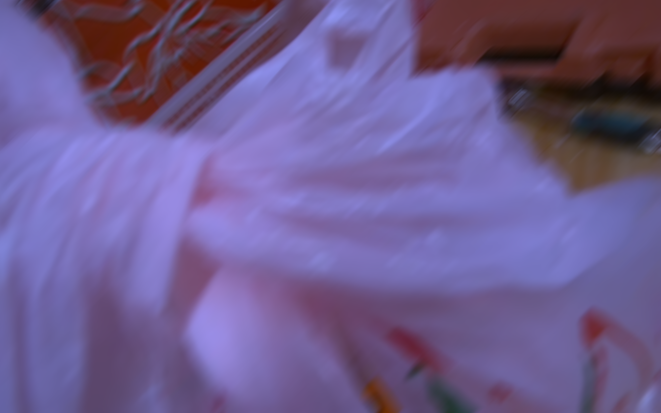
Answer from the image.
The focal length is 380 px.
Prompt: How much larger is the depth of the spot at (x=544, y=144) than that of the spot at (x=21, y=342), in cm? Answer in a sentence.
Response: The additional distance from the camera to the spot at (x=544, y=144), beyond the spot at (x=21, y=342), is 26 cm.

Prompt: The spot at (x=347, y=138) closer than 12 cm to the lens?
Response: yes

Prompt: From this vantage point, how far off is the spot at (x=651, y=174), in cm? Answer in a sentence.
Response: Along the camera's viewing axis, the spot at (x=651, y=174) is 27 cm out.

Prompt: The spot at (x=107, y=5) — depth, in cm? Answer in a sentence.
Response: The spot at (x=107, y=5) is at a depth of 59 cm.

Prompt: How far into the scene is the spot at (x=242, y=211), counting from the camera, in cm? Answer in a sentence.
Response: Measured from the camera, the spot at (x=242, y=211) is 8 cm away.

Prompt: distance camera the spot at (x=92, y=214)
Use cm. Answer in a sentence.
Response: In camera coordinates, the spot at (x=92, y=214) has a depth of 7 cm.

